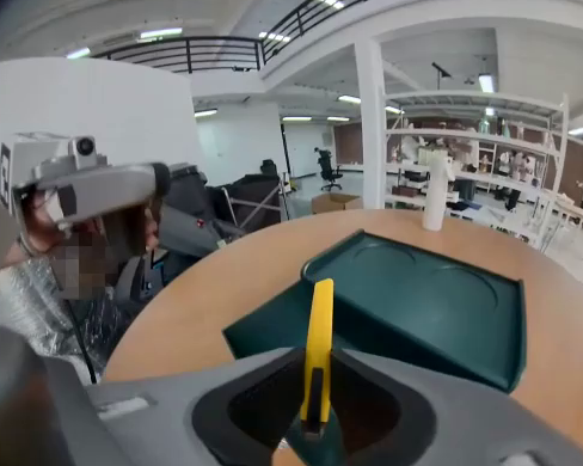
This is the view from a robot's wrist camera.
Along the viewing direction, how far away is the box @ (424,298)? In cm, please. 14.7 cm
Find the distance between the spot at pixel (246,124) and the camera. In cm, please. 443.7 cm
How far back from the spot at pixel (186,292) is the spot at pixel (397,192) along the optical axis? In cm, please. 175.0 cm
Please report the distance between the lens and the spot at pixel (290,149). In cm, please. 563.6 cm
